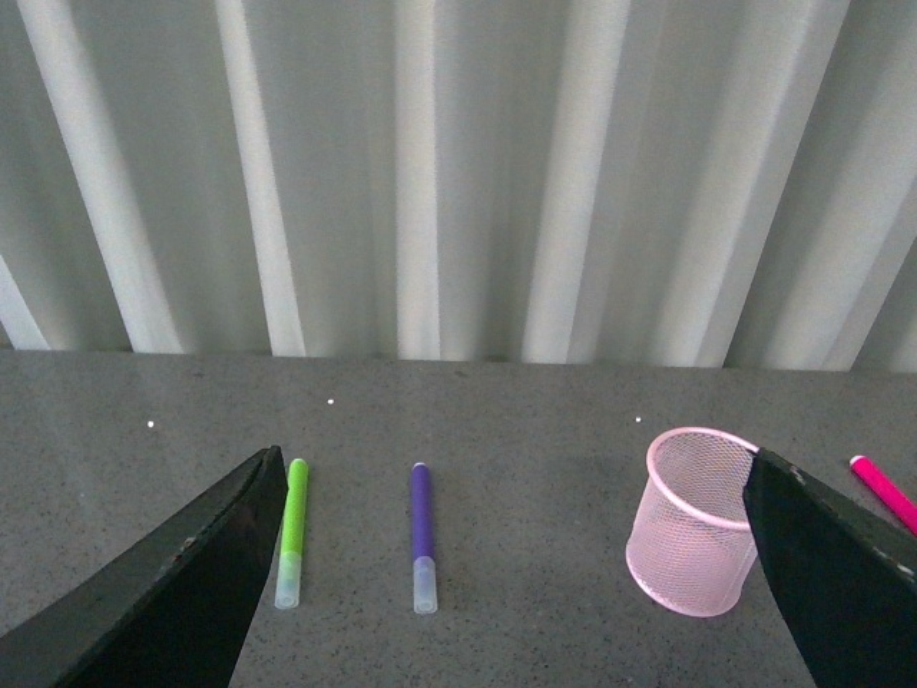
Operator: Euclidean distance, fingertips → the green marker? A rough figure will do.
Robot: 36 centimetres
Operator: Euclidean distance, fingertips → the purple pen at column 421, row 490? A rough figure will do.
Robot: 38 centimetres
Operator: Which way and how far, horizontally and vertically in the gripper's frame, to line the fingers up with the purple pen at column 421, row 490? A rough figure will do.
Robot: left: 4 centimetres, then down: 26 centimetres
